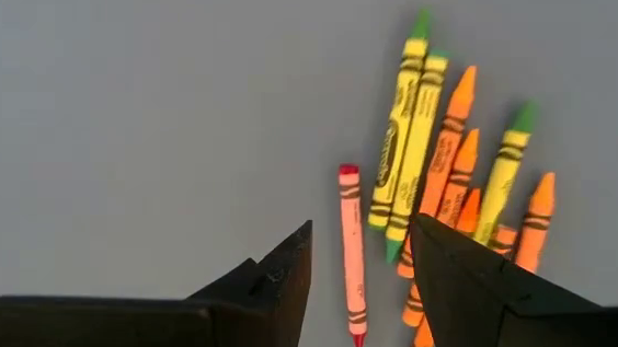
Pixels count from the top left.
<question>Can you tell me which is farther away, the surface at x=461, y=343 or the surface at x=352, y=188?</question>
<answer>surface at x=352, y=188</answer>
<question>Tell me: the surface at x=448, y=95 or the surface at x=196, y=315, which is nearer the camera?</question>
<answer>surface at x=196, y=315</answer>
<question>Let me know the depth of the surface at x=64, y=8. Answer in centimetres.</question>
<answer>16.1</answer>
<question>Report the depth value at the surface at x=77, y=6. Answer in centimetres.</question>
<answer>16.0</answer>
